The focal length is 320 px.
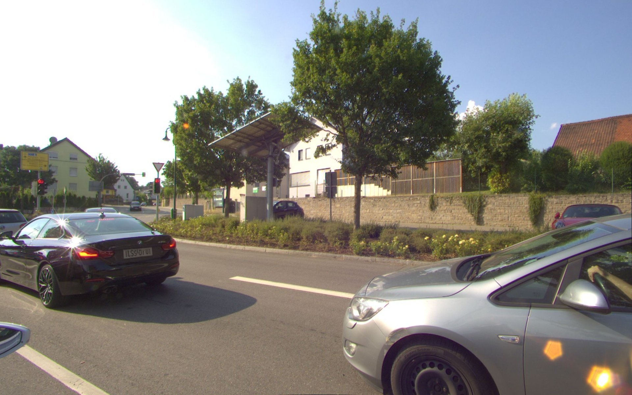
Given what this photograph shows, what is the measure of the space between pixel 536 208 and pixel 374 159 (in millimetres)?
12665

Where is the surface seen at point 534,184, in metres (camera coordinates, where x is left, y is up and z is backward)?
(-13.25, 1.11, -19.68)

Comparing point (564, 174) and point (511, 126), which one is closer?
point (564, 174)

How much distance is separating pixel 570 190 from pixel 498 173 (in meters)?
4.05

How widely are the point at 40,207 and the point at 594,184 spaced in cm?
5989

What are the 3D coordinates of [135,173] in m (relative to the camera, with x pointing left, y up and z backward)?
(29.04, 4.58, -51.84)

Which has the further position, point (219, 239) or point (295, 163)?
point (295, 163)

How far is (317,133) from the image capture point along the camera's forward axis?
11.7m

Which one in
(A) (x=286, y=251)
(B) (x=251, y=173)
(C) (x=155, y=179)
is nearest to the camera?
(A) (x=286, y=251)

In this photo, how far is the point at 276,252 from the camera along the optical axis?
10417 mm

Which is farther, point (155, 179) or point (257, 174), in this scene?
point (155, 179)

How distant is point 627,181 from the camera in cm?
1691

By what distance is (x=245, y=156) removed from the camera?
18.5 metres

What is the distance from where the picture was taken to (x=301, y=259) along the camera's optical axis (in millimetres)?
9089

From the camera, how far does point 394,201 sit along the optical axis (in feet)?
85.1

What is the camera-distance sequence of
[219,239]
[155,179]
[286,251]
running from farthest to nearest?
[155,179] → [219,239] → [286,251]

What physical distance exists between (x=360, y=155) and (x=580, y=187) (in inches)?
609

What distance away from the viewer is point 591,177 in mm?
18174

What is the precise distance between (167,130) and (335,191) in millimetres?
14735

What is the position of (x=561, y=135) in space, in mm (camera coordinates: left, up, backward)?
(-27255, 7262, -35986)

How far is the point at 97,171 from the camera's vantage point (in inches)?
2109

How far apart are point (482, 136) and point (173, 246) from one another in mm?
19303

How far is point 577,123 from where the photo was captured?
3655cm
